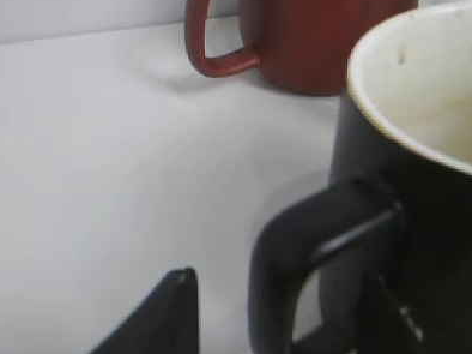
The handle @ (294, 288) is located 0.6 centimetres from the end effector's fingertips.
